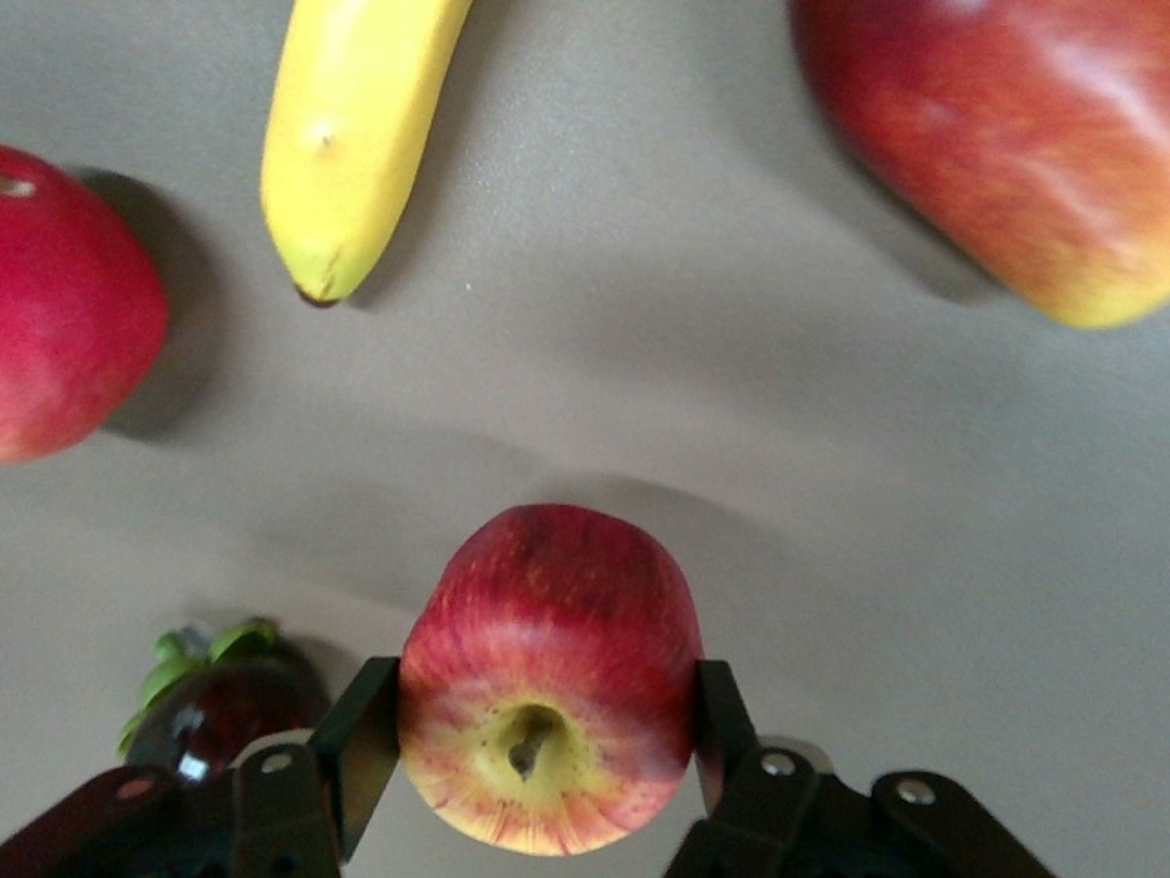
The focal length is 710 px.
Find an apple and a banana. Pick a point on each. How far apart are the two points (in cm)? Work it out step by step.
Apple: pixel (554, 648), depth ≈ 13.1 cm
Banana: pixel (362, 63), depth ≈ 15.6 cm
Gap across the image ≈ 13.0 cm
Depth gap = 15.6 - 13.1 = 2.5 cm
Total distance = sqrt(gap across the image^2 + depth gap^2) = sqrt(13.0^2 + 2.5^2) = 13.2 cm
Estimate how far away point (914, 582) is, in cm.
22.1
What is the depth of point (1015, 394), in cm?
20.1
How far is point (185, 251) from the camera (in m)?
0.208
